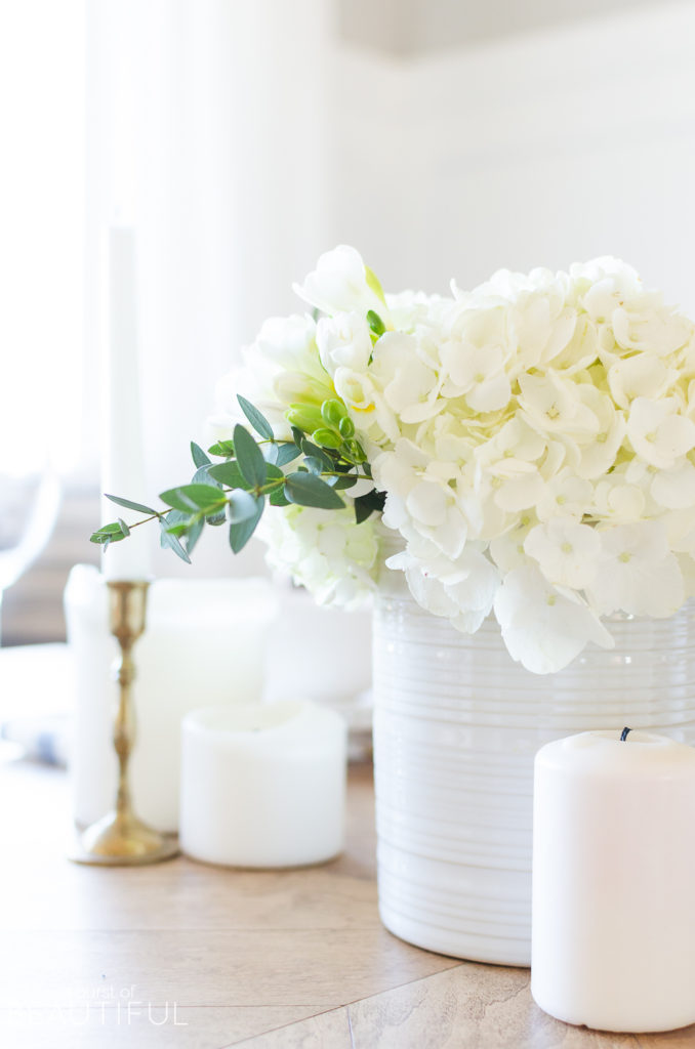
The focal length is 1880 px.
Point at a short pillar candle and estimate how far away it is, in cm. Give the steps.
Pixel: (262, 785)
Edge pixels: (180, 831), (346, 735)
Size in the image = sqrt((346 - 180)^2 + (831 - 735)^2) = 192 px
Physical size ≈ 9.6 cm
Depth = focal length * physical size / size in the image = 1880 * 9.6 / 192 = 94.0 cm
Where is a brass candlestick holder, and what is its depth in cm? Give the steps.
Pixel: (123, 820)
Edge pixels: (121, 866), (127, 582)
Size in the image = sqrt((127 - 121)^2 + (866 - 582)^2) = 284 px
Physical size ≈ 14.4 cm
Depth = focal length * physical size / size in the image = 1880 * 14.4 / 284 = 95.3 cm
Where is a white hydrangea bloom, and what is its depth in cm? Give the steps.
Pixel: (323, 552)
Edge pixels: (263, 516), (375, 583)
Size in the image = sqrt((375 - 263)^2 + (583 - 516)^2) = 131 px
Physical size ≈ 5.8 cm
Depth = focal length * physical size / size in the image = 1880 * 5.8 / 131 = 83.2 cm
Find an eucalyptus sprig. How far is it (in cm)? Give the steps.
Pixel: (258, 479)
Edge pixels: (90, 538), (359, 444)
Size in the image = sqrt((359 - 90)^2 + (538 - 444)^2) = 285 px
Physical size ≈ 11.7 cm
Depth = focal length * physical size / size in the image = 1880 * 11.7 / 285 = 77.2 cm
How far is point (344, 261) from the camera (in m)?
0.809
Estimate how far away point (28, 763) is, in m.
1.170
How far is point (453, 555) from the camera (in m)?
0.758
